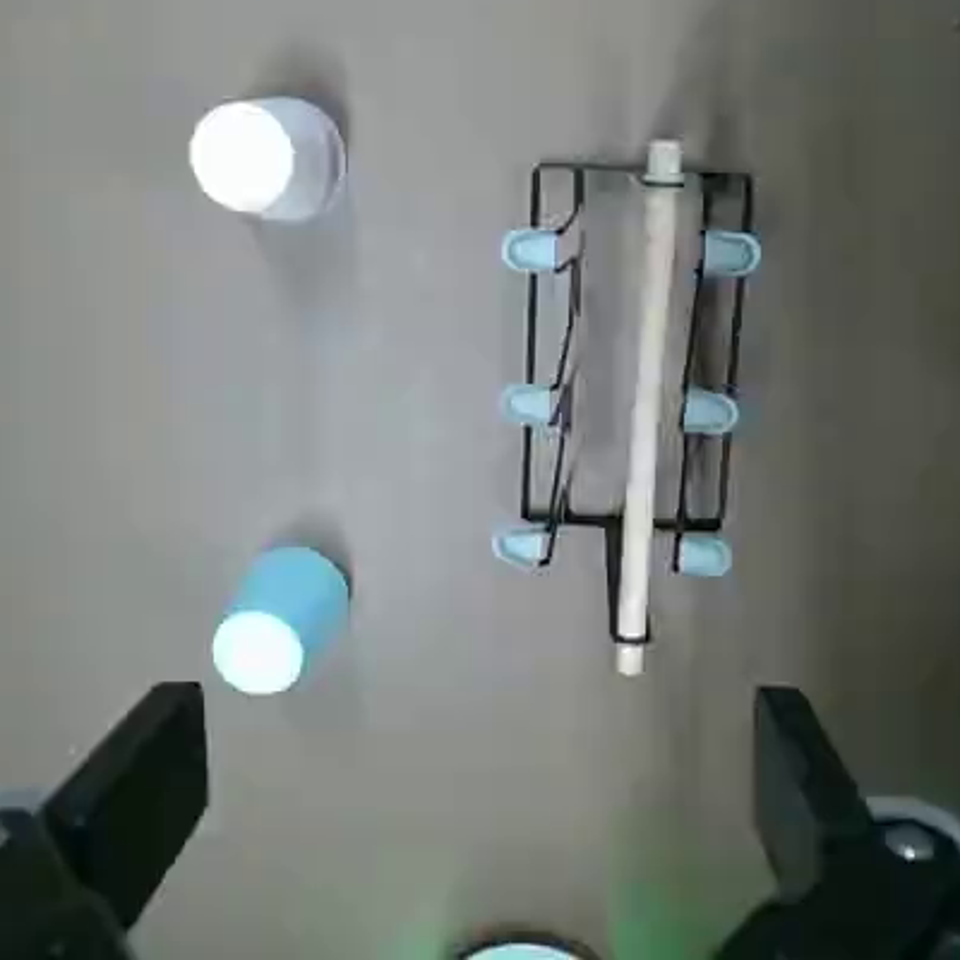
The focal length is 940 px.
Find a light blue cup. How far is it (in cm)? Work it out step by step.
Position in the image: (286, 613)
Edge pixels: (245, 691), (319, 556)
Size in the image = √((319 − 245)² + (691 − 556)²) = 154 px
Physical size ≈ 9.6 cm
Depth = focal length × physical size / size in the image = 940 × 9.6 / 154 = 58.6 cm
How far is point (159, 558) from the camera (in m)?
0.64
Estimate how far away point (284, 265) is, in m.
0.59
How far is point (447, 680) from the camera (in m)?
0.65
